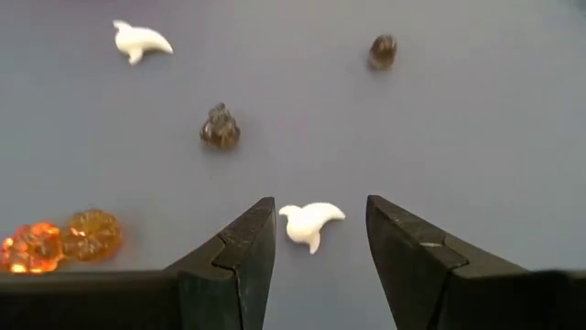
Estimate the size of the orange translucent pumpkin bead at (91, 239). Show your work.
Physical size ≈ 2.3 cm
Endpoints: (88, 210), (94, 261)
Size in pixels = √((94 − 88)² + (261 − 210)²) = 51 px
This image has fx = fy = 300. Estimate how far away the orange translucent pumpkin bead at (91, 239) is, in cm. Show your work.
Depth = focal length × physical size / size in pixels = 300 × 2.3 / 51 = 13.5 cm
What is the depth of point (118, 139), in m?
0.160
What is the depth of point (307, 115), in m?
0.179
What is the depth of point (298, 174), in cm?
16.2
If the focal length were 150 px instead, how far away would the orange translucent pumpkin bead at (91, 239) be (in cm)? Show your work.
Depth = focal length × physical size / size in pixels = 150 × 2.3 / 51 = 6.8 cm
